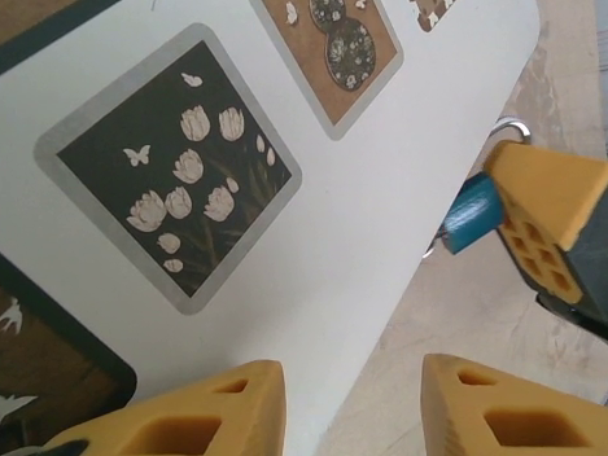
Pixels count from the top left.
- Pixel (40, 130) or the padlock at pixel (468, 216), which one's closer?
- pixel (40, 130)
- does the camera sit more than 20 centimetres from pixel (13, 61)
True or false?
- false
- What's the 3D distance the padlock at pixel (468, 216) to the box at pixel (361, 223)?
- 7.6 centimetres
